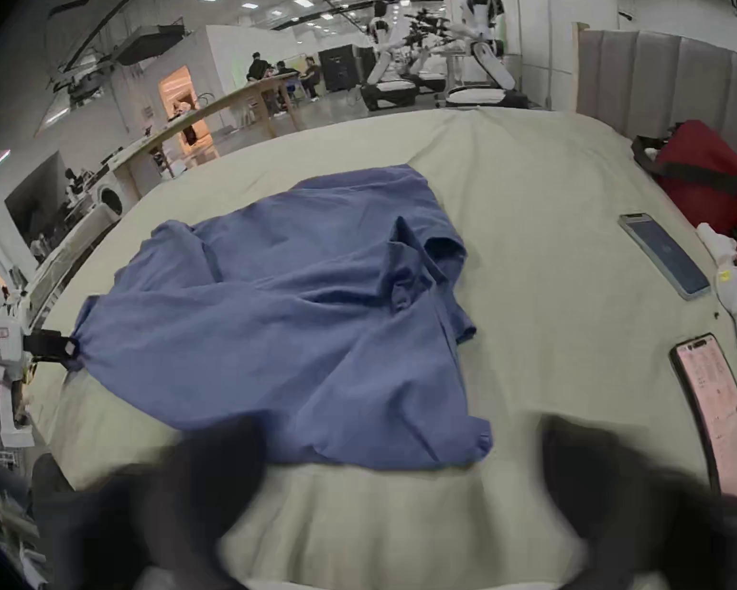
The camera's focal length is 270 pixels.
<question>how far away is point x=523, y=268 from the camera in this shot</question>
<answer>~225 millimetres</answer>
<question>How far away does point x=488, y=382 sit from the point where this was shot?</question>
<answer>~167 millimetres</answer>
<question>I'd like the distance from the camera to point x=272, y=513.</question>
<answer>~137 millimetres</answer>
<question>Need to know how much deeper point x=254, y=187 is than point x=527, y=146.</question>
<answer>~108 millimetres</answer>
<question>Estimate depth: point x=413, y=448.</question>
<answer>~145 millimetres</answer>
